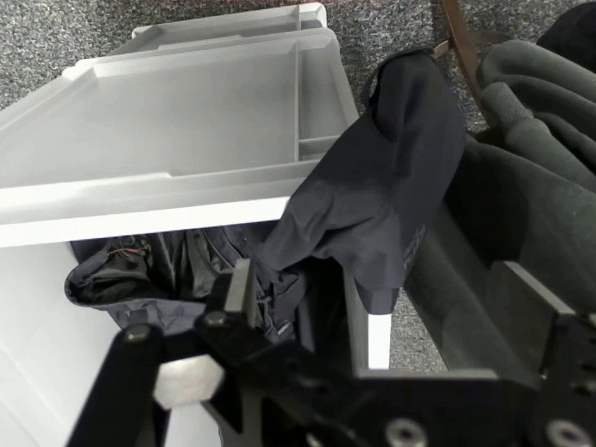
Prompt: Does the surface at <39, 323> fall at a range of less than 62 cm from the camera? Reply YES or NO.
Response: YES

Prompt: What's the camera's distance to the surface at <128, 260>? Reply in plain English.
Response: Approximately 52.3 cm.

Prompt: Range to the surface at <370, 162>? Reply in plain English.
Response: Around 24.0 cm.

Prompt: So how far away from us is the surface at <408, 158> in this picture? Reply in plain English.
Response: 24.7 cm.

